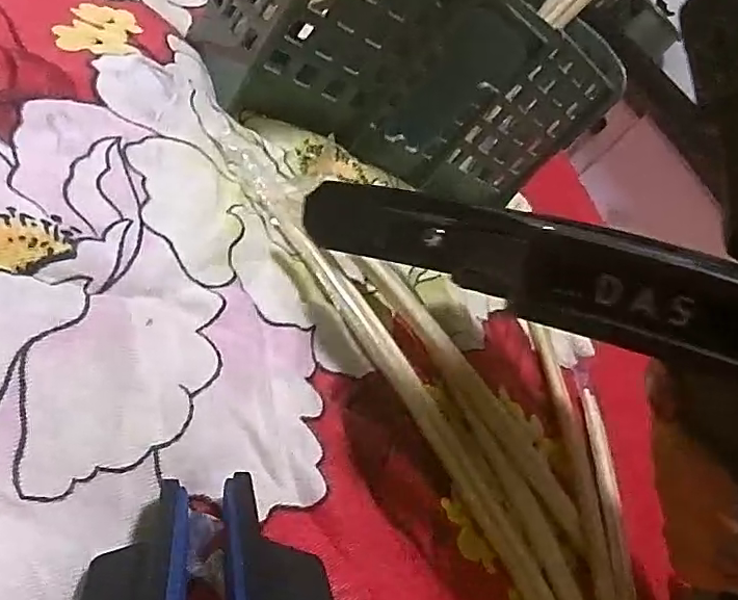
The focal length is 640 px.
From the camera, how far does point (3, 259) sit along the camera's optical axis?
0.370 feet

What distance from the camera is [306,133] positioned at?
0.809 feet

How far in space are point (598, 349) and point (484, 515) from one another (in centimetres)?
21.5

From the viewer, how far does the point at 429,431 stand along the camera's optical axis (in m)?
0.18

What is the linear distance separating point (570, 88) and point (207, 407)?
24.3 centimetres

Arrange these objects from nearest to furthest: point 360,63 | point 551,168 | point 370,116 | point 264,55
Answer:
point 264,55
point 360,63
point 370,116
point 551,168

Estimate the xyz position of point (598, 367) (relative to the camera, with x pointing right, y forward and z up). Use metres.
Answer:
(0.131, 0.344, -0.035)

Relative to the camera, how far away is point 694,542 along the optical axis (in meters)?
0.16

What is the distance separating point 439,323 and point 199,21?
0.541ft

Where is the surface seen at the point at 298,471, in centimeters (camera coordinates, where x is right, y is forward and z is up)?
(-1.5, 13.6, -3.7)

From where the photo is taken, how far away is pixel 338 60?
23.5 cm

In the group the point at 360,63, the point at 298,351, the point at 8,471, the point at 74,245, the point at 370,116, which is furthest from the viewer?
the point at 370,116

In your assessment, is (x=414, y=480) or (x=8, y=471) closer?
(x=8, y=471)

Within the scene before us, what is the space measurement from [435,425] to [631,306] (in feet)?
0.26

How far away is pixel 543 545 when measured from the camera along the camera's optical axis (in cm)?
19.1

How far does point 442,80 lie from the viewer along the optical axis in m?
0.26

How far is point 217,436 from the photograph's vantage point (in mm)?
125

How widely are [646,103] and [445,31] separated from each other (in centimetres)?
52.0

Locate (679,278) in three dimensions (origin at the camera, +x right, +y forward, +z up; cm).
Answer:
(6.1, 11.5, 0.5)

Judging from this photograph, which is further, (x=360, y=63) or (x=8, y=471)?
(x=360, y=63)

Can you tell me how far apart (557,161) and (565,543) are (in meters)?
0.47

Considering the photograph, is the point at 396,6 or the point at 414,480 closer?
the point at 414,480

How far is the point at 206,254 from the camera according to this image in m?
0.16
